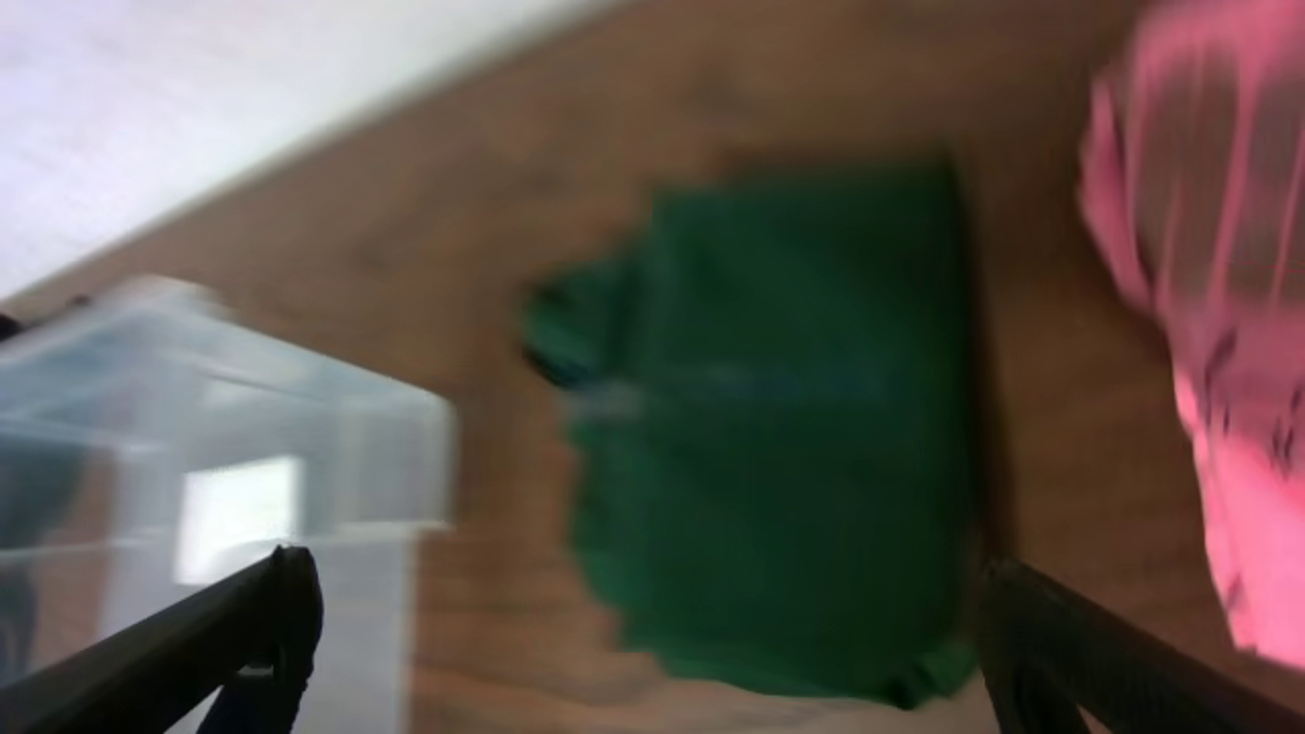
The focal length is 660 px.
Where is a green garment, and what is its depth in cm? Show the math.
Position in the image: (755, 347)
Endpoints: (740, 185), (765, 692)
Apparent size = √((765 - 740)² + (692 - 185)²) = 508 px
Real size ≈ 18.5 cm
Distance = focal length × real size / apparent size = 660 × 18.5 / 508 = 24.0 cm
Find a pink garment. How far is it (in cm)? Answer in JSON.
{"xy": [1234, 327], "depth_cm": 15.0}
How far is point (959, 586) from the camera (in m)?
0.195
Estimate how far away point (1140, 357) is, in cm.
18.4
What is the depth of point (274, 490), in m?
0.375
